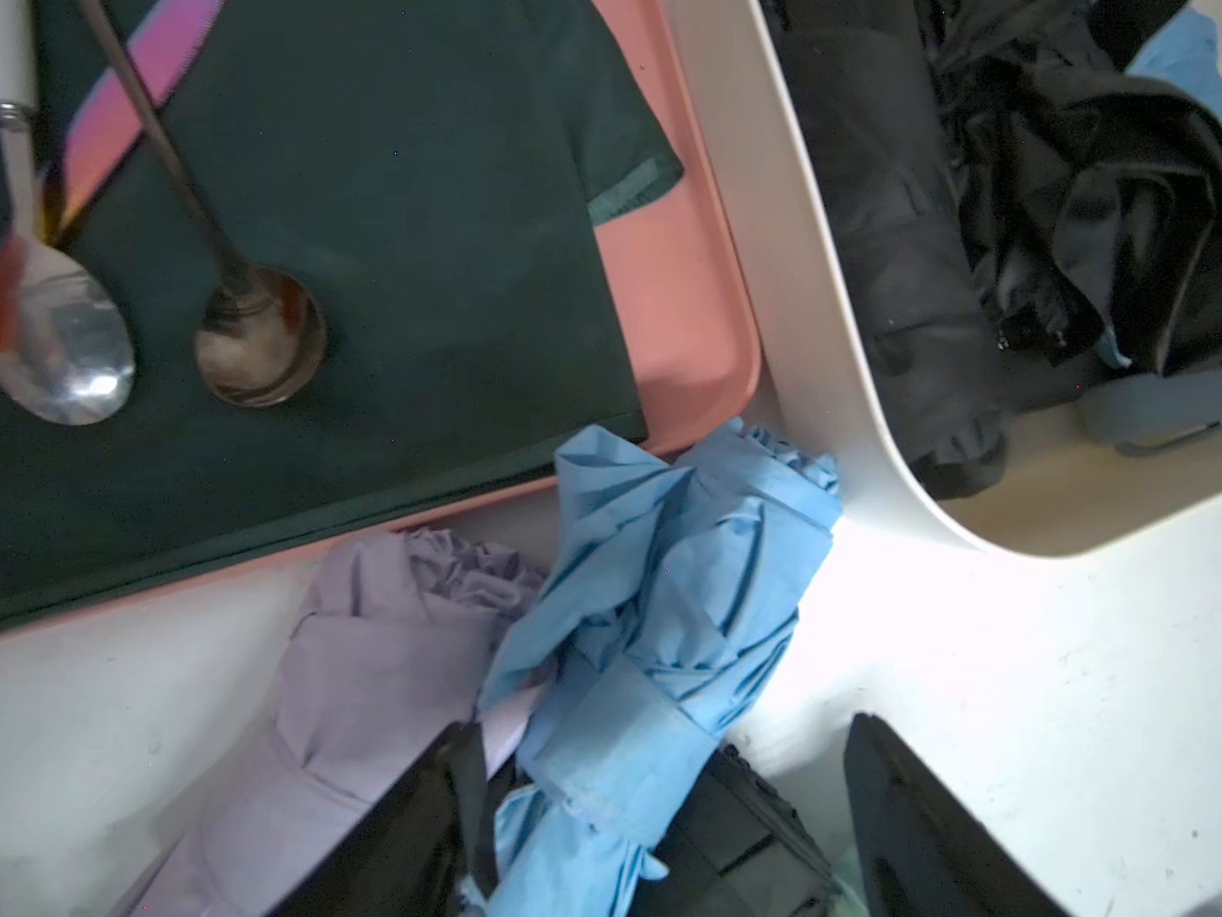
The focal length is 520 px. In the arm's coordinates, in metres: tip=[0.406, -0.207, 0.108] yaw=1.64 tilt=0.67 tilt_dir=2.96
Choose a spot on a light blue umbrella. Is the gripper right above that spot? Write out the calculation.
Light blue umbrella: pixel (682, 573)
Spot straight below the gripper: (641, 690)
Offset right in the image: about 0.011 m
Offset up in the image: about 0.026 m
Image right, in the arm's axes = (cos(yaw), sin(yaw)) = (cos(1.64), sin(1.64)) = (-0.069, 0.998)
Image up, in the arm's axes = (-sin(yaw), cos(yaw)) = (-0.998, -0.069)
Move = offset right * image right + offset up * image up = 0.011 * (-0.069, 0.998) + 0.026 * (-0.998, -0.069) = (-0.027, 0.009) m
New position = tip + move = (0.406, -0.207) + (-0.027, 0.009) = (0.379, -0.198) m
Length of the move = sqrt((-0.027)^2 + 0.009^2) = 0.028 m
Lined up (within 0.02 m)? 0.028 >= 0.02, so no
